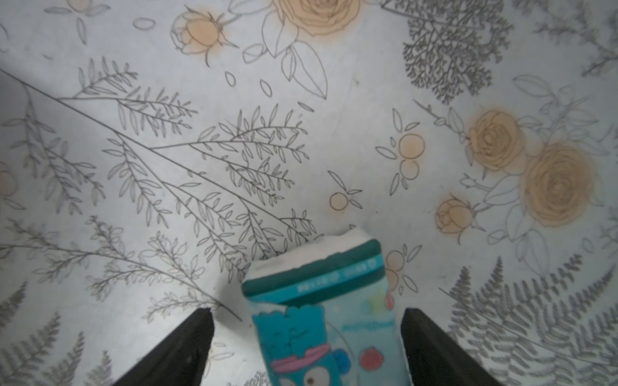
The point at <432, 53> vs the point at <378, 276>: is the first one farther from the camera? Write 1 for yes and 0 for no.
1
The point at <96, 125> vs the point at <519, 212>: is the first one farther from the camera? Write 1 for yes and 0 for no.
0
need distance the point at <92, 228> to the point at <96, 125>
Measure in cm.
4.1 centimetres
